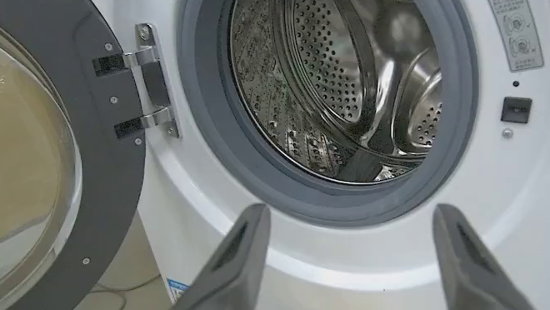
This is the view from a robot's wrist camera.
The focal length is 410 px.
Depth to point <481, 287>, please. Measure in cm. Format: JSON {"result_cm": 7.5}
Compute the depth of point <300, 117> in camera coordinates. Measure in cm. Format: JSON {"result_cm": 81.0}
More than 20 cm between the camera and point <20, 298>? Format: JSON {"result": true}
i need the depth for point <384, 270>
Measure in cm. Format: JSON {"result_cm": 47.2}
Tell me the distance from the viewpoint to point <493, 44>. Measure in cm. Format: JSON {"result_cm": 31.8}
Point <219, 177> or point <286, 45>, which one's closer? Format: JSON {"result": "point <219, 177>"}
distance point <384, 270> and point <20, 298>
Measure in cm. Format: JSON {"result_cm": 40.3}
Quick check: how far is point <286, 45> from point <300, 117>, in cm? Format: JSON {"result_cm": 14.0}
